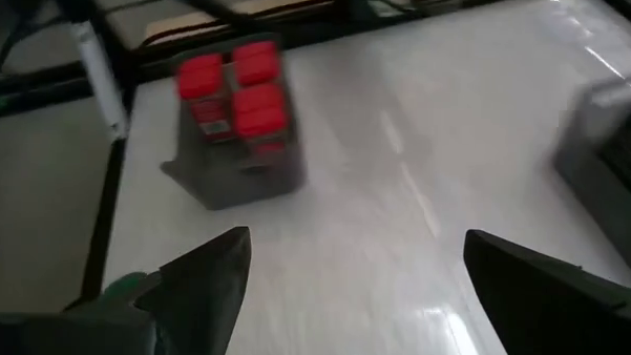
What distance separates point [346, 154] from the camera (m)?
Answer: Roughly 0.428 m from the viewpoint.
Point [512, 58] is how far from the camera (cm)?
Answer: Its depth is about 48.9 cm.
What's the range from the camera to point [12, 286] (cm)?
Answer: 39.1 cm.
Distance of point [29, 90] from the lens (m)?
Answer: 0.598 m, roughly.
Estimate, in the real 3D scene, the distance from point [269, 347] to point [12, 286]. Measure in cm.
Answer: Just about 31.4 cm.
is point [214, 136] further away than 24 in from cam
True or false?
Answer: False
